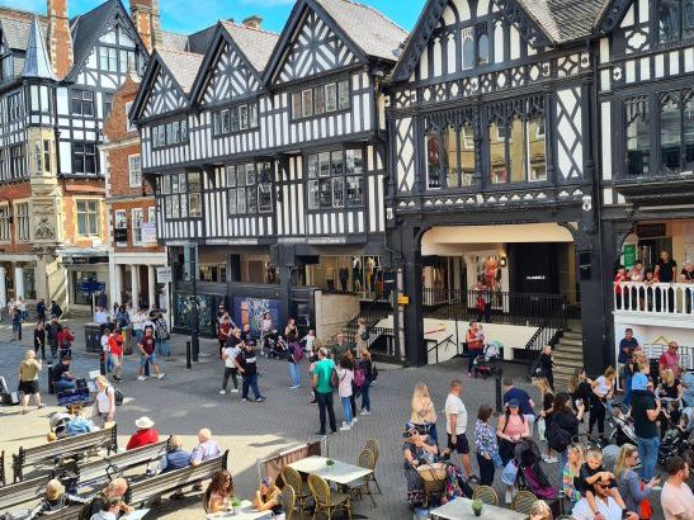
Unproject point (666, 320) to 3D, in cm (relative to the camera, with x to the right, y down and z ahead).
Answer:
(727, 137, 1706)

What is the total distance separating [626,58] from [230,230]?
15.9m

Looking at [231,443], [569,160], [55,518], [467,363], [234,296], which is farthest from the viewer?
[234,296]

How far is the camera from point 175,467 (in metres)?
11.4

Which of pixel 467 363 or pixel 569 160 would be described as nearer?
pixel 569 160

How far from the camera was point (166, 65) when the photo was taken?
97.8 ft

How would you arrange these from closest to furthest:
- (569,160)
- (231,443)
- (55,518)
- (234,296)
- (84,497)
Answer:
(55,518) → (84,497) → (231,443) → (569,160) → (234,296)

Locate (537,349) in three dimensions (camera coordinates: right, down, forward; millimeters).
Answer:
(5270, 2476, 20802)

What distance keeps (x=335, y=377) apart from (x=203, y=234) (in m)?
15.2

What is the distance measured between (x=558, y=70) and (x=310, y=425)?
10.4 meters

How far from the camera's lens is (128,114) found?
1315 inches

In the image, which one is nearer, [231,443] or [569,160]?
[231,443]

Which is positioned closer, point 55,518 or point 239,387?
point 55,518

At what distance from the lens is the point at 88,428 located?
1357 cm

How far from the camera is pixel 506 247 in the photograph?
24.7 m

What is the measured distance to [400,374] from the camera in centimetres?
2122

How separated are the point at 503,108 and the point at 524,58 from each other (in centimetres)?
134

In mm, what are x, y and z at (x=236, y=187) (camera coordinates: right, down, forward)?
(-4101, -2713, 28063)

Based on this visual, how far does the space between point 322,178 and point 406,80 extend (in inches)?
183

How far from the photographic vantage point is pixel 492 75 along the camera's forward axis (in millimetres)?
19771

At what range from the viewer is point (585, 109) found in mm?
18016

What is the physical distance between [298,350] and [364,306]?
6.39 m

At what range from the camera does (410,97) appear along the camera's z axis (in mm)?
21747
